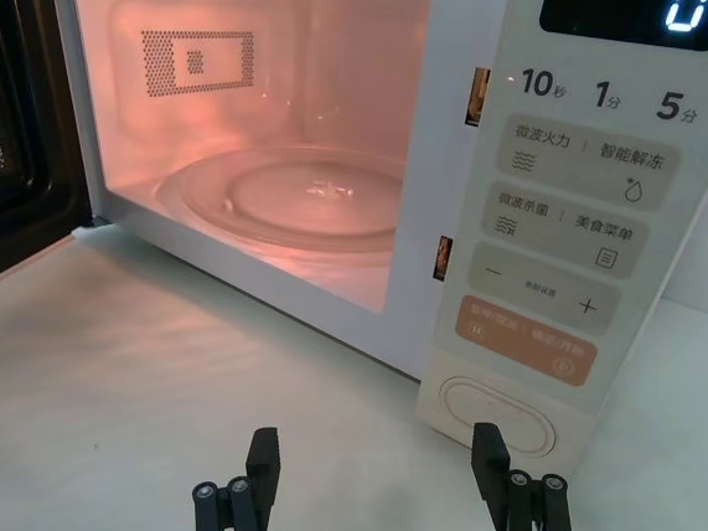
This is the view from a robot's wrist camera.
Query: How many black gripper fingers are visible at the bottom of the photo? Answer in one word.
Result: Two
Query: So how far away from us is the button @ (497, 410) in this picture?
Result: 0.222 m.
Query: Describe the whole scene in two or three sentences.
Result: A white microwave stands open on a pale countertop, its lit interior glowing pinkish-orange around an empty round turntable. To the right is a control panel with Chinese labels, several grey buttons, an orange one and a dark display at the top. Two black gripper fingers reach in from the bottom edge.
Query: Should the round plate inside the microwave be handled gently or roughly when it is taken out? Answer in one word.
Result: Gently
